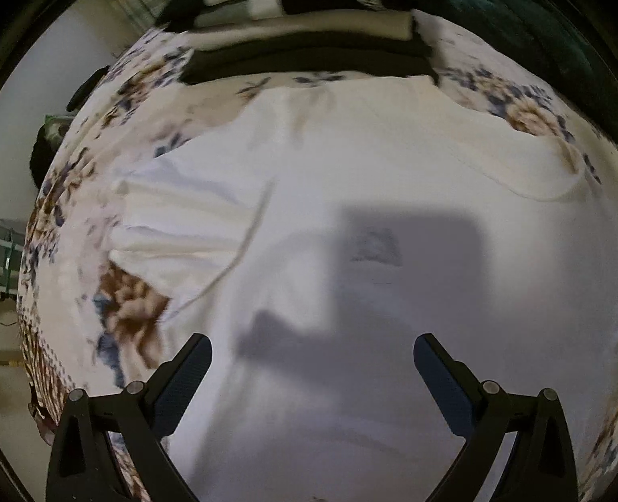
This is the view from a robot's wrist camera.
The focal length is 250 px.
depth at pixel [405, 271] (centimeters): 17
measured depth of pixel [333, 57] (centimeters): 22
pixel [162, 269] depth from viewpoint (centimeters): 20
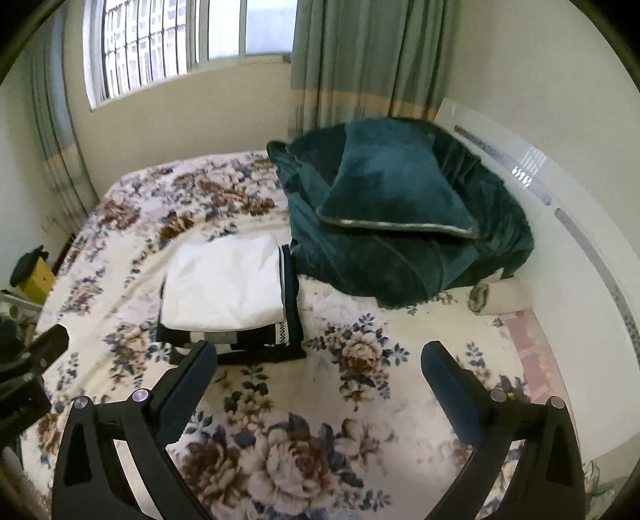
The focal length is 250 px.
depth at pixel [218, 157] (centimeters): 112
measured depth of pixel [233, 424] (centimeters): 41
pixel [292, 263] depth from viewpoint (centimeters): 54
